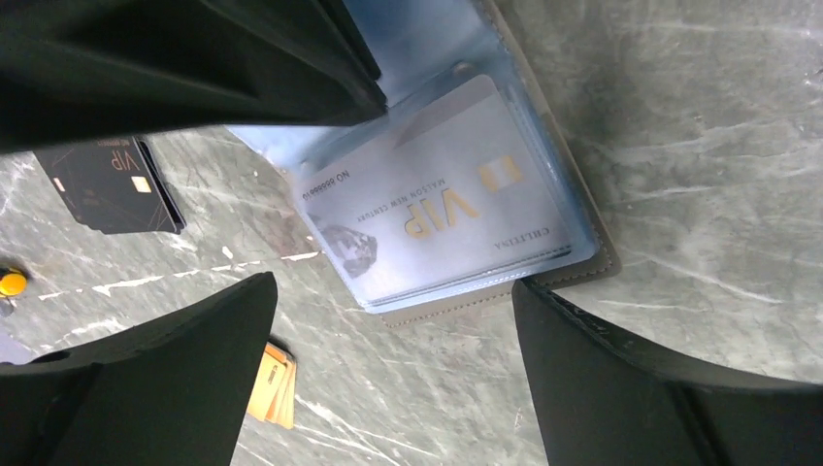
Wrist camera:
If the picture were mirrored horizontally, on which side of the black card seen at <104, 175> would the silver-grey VIP card seen at <430, 208> show up, right or left?
left
If the silver-grey VIP card seen at <430, 208> were nudged slightly to the left in the image, would the gap between it and the black card seen at <104, 175> in the photo shrink?
yes
In a depth image where larger numbers mean farther from the camera, which would have the larger value, the silver-grey VIP card seen at <430, 208> or the black card seen at <104, 175>?
the black card
